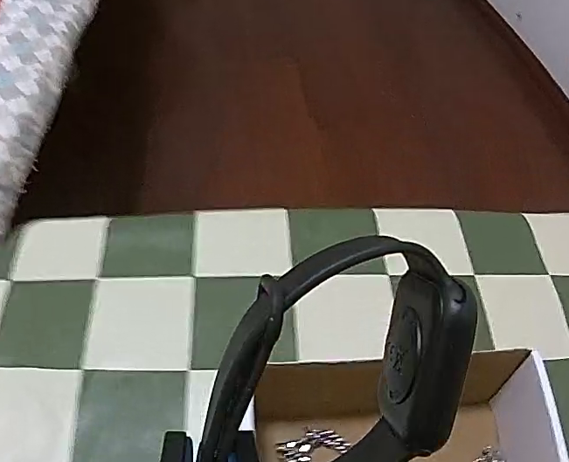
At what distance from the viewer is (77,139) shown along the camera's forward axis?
118.3 cm

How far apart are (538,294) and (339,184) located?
2.381ft

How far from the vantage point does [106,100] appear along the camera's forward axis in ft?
4.239

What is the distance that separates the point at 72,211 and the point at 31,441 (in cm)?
79.1

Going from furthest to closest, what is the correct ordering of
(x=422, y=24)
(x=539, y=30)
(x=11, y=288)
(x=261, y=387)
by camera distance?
(x=422, y=24) > (x=539, y=30) > (x=11, y=288) > (x=261, y=387)

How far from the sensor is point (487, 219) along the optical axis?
1.516ft

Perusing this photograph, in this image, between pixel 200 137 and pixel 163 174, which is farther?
pixel 200 137

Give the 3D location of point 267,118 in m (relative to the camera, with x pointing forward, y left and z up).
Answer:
(1.256, 0.035, 0.268)

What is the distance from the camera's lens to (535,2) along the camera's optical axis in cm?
140.4

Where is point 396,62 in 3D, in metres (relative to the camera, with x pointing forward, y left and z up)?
(1.482, -0.331, 0.490)

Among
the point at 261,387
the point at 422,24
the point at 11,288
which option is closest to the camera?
the point at 261,387

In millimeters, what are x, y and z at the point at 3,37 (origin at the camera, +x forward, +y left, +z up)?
(629, 368, 278)

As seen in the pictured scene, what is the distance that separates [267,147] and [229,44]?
0.489 m

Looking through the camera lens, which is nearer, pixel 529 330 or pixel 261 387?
pixel 261 387

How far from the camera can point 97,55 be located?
57.25 inches

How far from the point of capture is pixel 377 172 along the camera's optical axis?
3.776 ft

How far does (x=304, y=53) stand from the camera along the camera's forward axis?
1.474 metres

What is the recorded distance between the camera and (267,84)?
1.358m

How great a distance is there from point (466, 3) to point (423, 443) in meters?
2.101

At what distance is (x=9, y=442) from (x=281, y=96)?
1.143 metres

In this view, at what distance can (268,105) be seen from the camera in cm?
129.4

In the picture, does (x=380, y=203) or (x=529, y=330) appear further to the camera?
(x=380, y=203)

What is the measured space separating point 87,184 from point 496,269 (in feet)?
2.926
